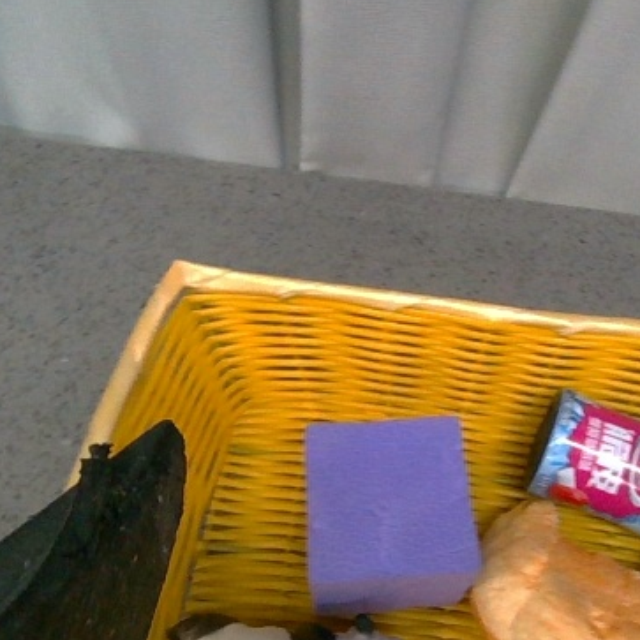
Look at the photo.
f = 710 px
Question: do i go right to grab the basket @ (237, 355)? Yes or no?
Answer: No.

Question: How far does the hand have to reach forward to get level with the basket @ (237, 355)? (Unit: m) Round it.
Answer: 0.19 meters.

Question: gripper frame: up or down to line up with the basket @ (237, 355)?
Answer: Down.

